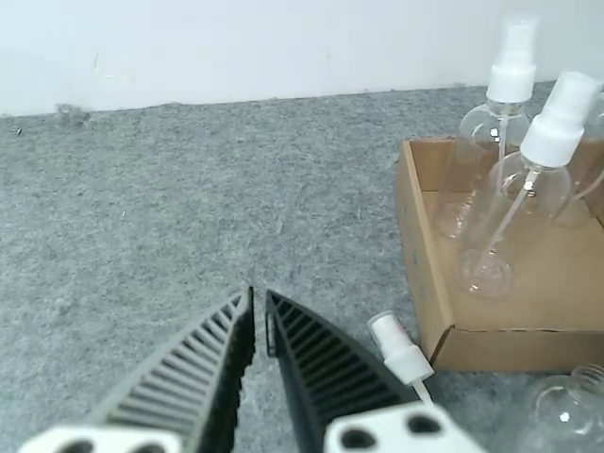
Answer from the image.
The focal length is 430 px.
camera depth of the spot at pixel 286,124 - 45.1 centimeters.
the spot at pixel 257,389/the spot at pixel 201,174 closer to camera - The spot at pixel 257,389.
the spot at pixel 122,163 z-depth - 41.3 centimeters.
